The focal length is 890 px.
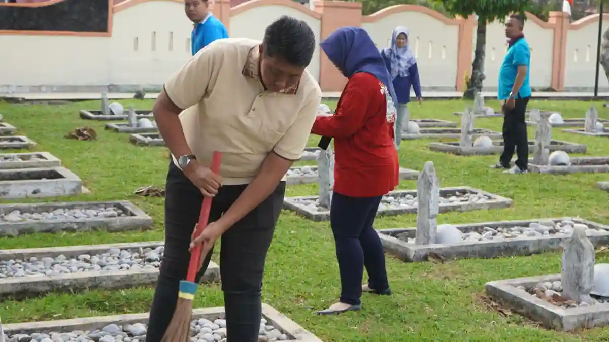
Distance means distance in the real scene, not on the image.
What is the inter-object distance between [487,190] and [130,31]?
14942 mm

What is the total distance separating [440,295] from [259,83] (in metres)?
2.72

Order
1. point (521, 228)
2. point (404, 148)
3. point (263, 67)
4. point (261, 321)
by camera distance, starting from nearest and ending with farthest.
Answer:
point (263, 67) → point (261, 321) → point (521, 228) → point (404, 148)

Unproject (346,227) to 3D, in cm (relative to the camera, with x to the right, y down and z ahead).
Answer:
(24, 32, 505)

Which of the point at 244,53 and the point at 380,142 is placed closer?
the point at 244,53

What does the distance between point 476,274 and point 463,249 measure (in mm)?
471

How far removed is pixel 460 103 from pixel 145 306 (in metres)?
17.8

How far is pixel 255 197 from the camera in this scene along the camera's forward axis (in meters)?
3.37

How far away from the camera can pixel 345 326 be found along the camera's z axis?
4.89 m

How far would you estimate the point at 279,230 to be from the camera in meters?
7.26

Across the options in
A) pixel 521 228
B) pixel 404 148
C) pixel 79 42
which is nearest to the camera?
pixel 521 228

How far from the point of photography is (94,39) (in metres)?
21.9

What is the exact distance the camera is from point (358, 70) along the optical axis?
493 cm

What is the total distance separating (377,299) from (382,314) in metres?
0.28

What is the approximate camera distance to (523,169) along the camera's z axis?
10.6 m

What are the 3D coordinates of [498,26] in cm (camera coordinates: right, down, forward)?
(607, -453, 2778)

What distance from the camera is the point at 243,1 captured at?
3447 centimetres

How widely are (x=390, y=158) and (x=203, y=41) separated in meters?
2.72

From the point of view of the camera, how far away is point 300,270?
602 centimetres

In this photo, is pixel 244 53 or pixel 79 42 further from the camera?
pixel 79 42

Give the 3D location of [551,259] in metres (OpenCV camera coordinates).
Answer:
(1.83, 0.65, 6.58)

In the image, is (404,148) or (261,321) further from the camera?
(404,148)

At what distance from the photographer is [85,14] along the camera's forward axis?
70.9 ft
